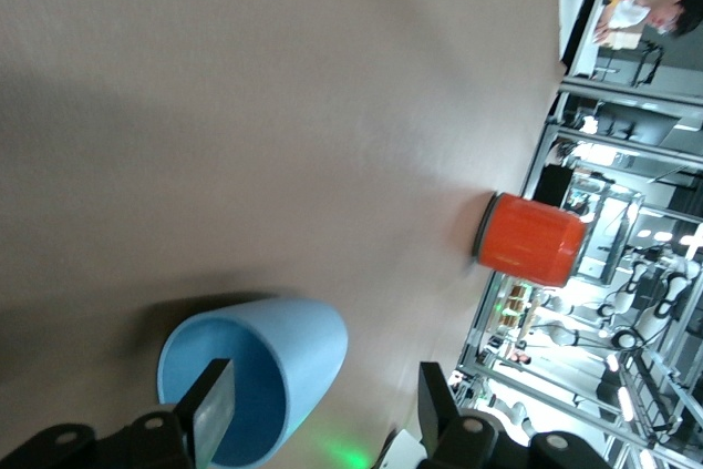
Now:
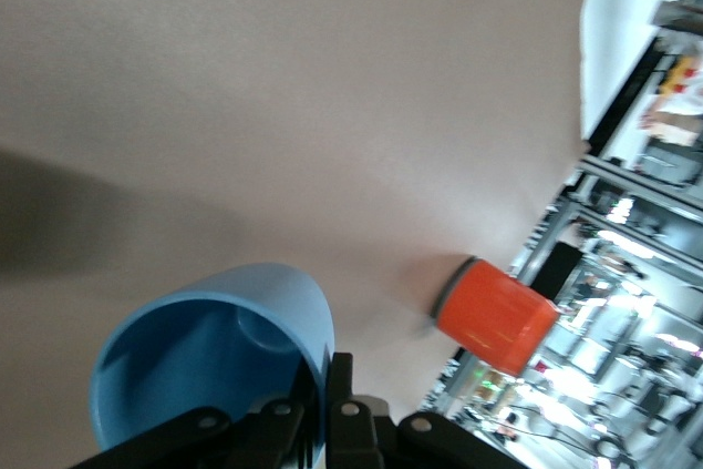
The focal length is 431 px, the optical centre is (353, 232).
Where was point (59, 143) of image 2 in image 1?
[295, 152]
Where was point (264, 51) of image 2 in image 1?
[392, 43]
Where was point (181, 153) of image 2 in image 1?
[350, 143]
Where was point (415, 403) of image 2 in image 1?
[462, 340]
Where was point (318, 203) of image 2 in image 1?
[415, 166]
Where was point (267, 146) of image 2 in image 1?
[391, 124]
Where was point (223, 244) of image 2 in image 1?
[367, 216]
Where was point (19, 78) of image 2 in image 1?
[281, 105]
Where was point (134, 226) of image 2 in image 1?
[326, 212]
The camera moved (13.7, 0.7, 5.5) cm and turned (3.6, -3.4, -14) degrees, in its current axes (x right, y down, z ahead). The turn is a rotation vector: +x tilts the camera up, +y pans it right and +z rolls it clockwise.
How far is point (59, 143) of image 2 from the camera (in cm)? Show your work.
In image 1: (295, 152)
Lens distortion: small
Corrected for the turn = (295, 152) rotated by (-3.6, 3.4, 14) degrees = (339, 171)
Disparity in x = 339 - 59 = 280 px
Pixels from centre = 339 - 353 = -14 px
Depth = (focal length · move right - pixels from centre · move ahead) / disparity = (431 · 13.7 - (-14) · 5.5) / 280 = (5904.7 - (-77)) / 280 = 5981.7 / 280 = 21.4 cm
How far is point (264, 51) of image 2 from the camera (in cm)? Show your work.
In image 1: (392, 43)
Lens distortion: small
Corrected for the turn = (392, 43) rotated by (-3.6, 3.4, 14) degrees = (457, 90)
Disparity in x = 457 - 264 = 193 px
Pixels from centre = 457 - 353 = 104 px
Depth = (focal length · move right - pixels from centre · move ahead) / disparity = (431 · 13.7 - 104 · 5.5) / 193 = (5904.7 - 572) / 193 = 5332.7 / 193 = 27.6 cm
